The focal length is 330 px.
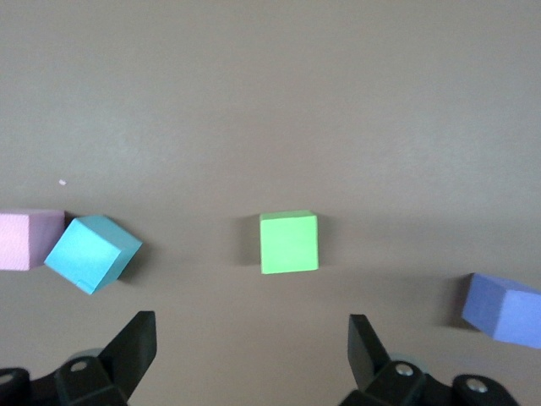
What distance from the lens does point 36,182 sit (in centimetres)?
39.2

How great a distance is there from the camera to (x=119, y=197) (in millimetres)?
397

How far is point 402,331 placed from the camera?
425 mm

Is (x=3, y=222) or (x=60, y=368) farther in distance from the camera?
(x=3, y=222)

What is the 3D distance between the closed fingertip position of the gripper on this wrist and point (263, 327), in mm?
270

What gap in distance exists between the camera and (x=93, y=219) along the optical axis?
372 millimetres

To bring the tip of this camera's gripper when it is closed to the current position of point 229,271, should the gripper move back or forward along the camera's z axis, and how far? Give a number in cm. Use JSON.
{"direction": "forward", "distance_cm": 24.6}

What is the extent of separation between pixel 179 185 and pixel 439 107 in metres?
0.334

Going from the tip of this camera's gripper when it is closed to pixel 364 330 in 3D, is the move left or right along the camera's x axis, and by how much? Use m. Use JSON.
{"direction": "right", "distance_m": 0.048}

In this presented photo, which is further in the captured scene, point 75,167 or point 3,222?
point 75,167

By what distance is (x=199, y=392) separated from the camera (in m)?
0.421

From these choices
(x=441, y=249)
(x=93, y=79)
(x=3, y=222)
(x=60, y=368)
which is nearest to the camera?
(x=60, y=368)

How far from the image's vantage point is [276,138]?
0.398 m

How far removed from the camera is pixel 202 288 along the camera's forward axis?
41.0 centimetres

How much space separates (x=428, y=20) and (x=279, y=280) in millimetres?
366

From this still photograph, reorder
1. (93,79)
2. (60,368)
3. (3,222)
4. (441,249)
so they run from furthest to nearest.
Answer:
1. (441,249)
2. (93,79)
3. (3,222)
4. (60,368)

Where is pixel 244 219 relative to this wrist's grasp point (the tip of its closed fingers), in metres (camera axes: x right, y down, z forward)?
(-0.025, -0.046, 0.241)

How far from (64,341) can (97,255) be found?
15.3cm

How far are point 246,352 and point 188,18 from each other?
415mm

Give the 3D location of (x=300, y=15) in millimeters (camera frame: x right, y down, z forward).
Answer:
(33, -227, 387)

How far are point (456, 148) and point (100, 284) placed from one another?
1.472 feet

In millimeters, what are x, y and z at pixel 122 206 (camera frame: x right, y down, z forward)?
(-184, 0, 398)

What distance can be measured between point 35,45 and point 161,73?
0.147m

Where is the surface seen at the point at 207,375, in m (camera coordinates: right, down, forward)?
(-0.085, 0.218, 0.420)

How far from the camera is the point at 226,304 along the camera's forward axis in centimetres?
41.3

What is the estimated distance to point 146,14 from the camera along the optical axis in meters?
0.380

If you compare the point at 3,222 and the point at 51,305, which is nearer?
the point at 3,222
